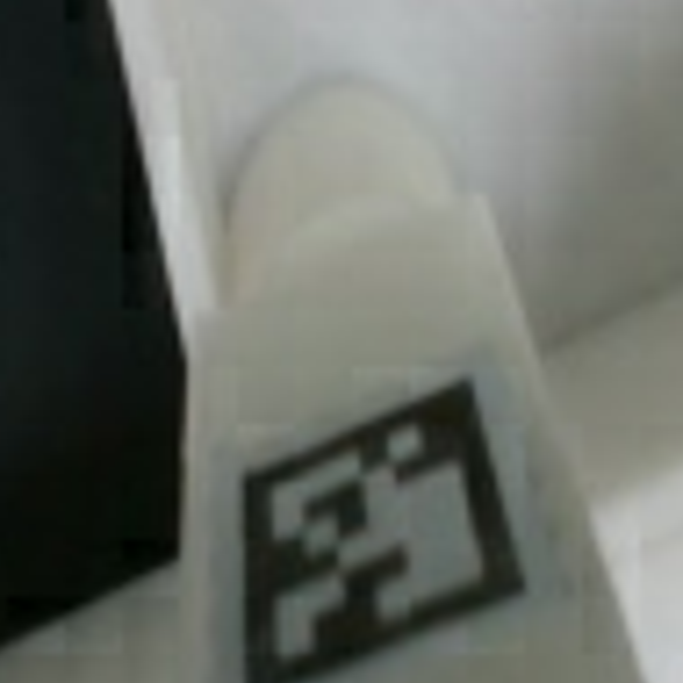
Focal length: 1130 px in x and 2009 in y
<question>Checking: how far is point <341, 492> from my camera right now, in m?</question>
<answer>That's 0.094m.</answer>
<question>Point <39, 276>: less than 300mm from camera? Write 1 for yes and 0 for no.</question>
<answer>1</answer>
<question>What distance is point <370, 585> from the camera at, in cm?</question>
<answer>8.5cm or so.</answer>
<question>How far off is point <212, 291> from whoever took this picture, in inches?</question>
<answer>I'd estimate 4.9in.</answer>
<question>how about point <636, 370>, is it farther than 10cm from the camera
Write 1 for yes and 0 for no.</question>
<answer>1</answer>
